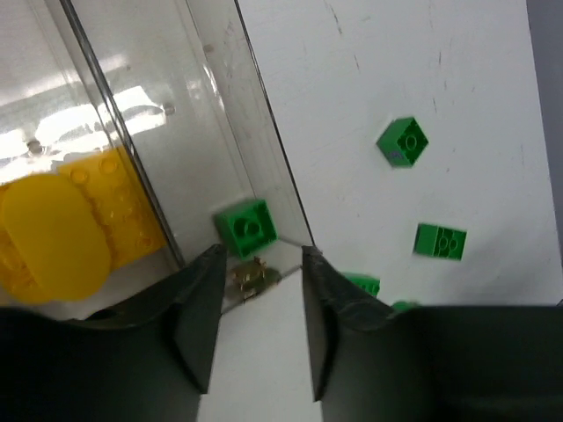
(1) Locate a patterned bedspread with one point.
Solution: The camera can't see the patterned bedspread from here.
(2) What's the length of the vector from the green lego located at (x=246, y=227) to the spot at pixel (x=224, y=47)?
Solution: approx 0.111 meters
